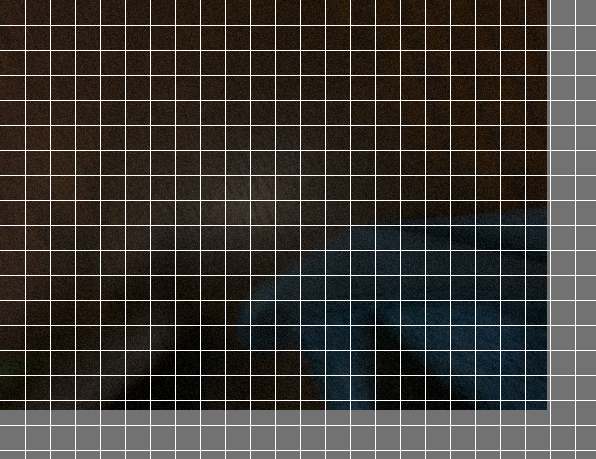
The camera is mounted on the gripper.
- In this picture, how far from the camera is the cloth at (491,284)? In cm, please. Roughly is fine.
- around 13 cm
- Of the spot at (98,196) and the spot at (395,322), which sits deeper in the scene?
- the spot at (98,196)
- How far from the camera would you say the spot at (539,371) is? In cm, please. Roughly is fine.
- around 14 cm
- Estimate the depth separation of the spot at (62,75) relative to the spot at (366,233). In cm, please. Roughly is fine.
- around 8 cm
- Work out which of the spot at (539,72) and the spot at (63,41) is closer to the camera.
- the spot at (539,72)
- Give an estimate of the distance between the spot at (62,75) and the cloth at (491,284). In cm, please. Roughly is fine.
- around 26 cm
